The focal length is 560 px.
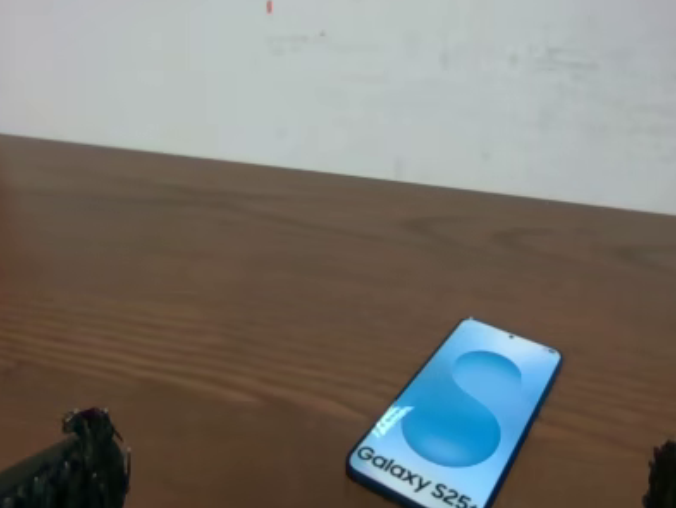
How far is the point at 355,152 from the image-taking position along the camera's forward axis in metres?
0.61

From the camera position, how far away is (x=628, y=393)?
1.114 feet

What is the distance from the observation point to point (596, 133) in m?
0.54

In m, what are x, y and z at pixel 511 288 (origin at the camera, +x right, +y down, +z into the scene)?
(0.141, 0.028, 0.440)

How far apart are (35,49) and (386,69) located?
0.37 metres

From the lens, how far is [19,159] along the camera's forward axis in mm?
625

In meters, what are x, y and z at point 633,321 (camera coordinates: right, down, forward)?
(0.225, 0.051, 0.404)

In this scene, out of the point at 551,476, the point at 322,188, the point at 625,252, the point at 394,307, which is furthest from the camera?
the point at 322,188

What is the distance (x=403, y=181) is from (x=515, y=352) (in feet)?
0.96

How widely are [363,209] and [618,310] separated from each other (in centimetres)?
25.0

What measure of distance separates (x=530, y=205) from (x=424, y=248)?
0.15 m

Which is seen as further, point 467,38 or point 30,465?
point 467,38

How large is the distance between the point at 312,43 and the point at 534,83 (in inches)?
8.70

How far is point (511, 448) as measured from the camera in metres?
0.29

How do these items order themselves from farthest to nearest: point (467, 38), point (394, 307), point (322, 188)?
point (322, 188) → point (467, 38) → point (394, 307)

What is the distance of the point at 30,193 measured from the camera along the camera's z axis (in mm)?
557

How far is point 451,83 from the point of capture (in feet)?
1.80

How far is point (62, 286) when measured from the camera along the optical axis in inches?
16.75

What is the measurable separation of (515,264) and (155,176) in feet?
1.23

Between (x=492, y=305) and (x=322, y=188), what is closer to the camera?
(x=492, y=305)

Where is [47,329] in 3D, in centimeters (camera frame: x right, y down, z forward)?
(-19.0, 5.0, 38.2)

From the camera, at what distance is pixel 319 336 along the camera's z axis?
15.07 inches

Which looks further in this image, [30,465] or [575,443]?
[575,443]
